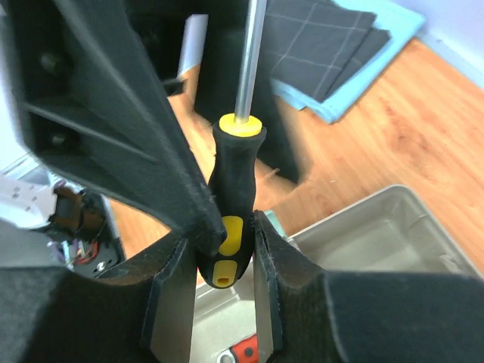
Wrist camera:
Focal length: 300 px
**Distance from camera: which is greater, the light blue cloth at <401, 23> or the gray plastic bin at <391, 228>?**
The light blue cloth.

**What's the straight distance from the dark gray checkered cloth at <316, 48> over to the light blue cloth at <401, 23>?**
16.7 cm.

